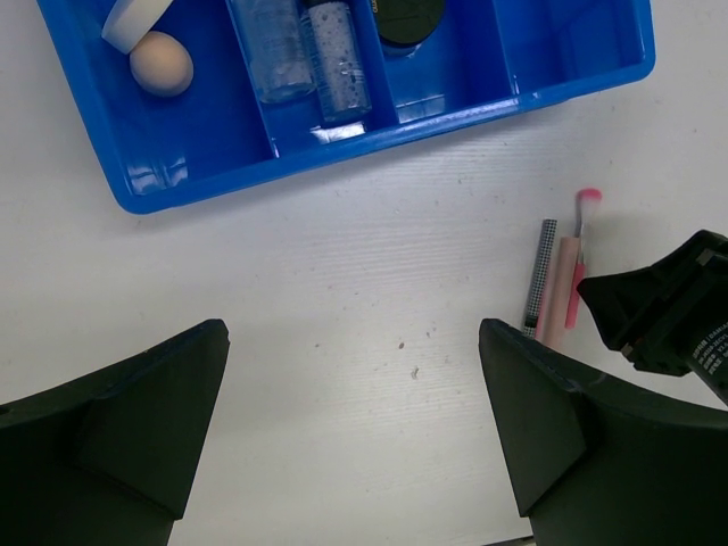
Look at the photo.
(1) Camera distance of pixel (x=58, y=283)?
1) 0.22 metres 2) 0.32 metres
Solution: 2)
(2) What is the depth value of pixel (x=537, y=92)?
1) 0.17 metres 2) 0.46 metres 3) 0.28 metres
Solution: 3)
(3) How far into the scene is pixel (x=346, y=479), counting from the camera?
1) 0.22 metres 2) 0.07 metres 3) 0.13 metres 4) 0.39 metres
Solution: 4)
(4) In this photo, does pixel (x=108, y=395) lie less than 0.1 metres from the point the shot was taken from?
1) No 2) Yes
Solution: 2)
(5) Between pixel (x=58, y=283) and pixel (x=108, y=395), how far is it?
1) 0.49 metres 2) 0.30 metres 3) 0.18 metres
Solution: 2)
